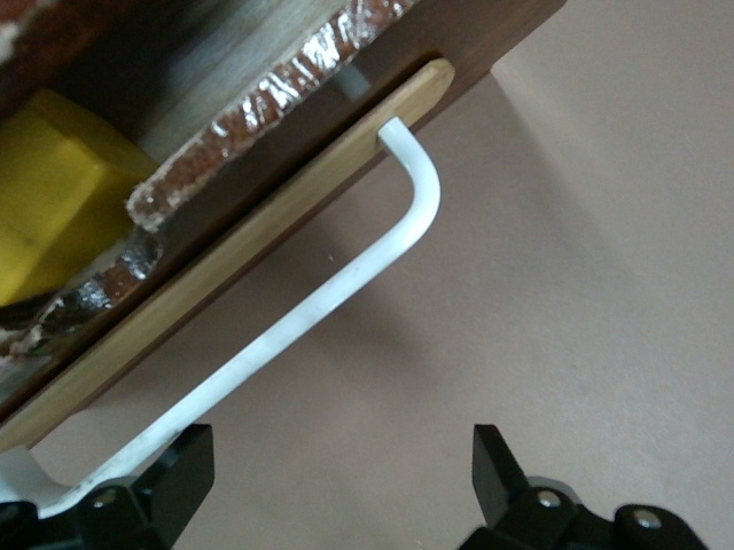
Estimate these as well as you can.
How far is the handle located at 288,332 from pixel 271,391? Approximately 170mm
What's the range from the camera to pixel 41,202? Approximately 137mm
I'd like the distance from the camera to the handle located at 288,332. Approximately 129mm
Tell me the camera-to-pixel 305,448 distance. Approximately 281mm
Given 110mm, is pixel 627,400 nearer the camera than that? Nope
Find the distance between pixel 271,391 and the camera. Approximately 285mm
